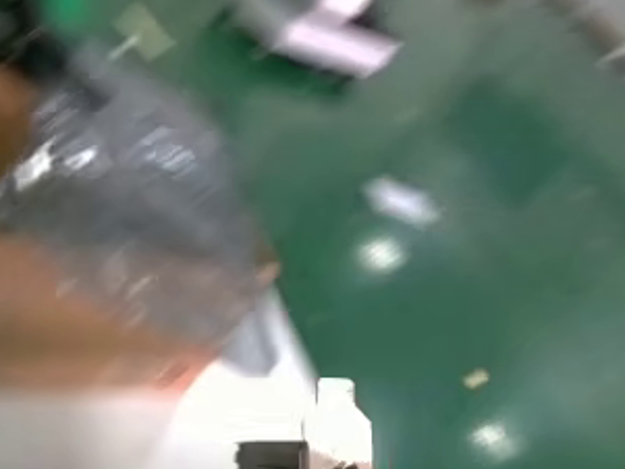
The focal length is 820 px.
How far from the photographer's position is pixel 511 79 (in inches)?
208.44

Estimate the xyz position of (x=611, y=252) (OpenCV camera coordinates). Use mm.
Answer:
(1474, 91, 4047)

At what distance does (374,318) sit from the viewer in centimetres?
242.7

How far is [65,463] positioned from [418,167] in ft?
9.772

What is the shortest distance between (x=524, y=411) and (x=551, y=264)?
1122 millimetres

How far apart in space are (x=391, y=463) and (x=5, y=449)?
150.8cm

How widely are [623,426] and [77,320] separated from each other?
2610 mm

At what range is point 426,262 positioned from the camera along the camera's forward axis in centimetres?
288.9

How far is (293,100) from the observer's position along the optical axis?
3.286 meters

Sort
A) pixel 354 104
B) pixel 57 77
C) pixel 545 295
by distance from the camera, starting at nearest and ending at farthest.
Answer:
pixel 57 77, pixel 545 295, pixel 354 104

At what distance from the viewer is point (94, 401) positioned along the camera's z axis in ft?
2.233

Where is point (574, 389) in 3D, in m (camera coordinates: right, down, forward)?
(0.907, 0.539, 2.813)

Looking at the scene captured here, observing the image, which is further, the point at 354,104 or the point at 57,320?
the point at 354,104

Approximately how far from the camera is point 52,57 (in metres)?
0.406

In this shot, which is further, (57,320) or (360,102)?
(360,102)

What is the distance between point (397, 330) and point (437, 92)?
221.6cm

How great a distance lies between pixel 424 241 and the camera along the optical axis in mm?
3005

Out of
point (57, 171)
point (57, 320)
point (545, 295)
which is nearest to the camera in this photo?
point (57, 171)

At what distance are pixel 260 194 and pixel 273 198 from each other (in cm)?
5.1

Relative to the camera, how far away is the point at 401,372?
230.0 cm

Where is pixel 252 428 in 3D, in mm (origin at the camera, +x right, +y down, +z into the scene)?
(-57, 185, 764)

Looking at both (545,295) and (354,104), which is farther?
(354,104)

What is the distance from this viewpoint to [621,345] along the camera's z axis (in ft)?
10.833
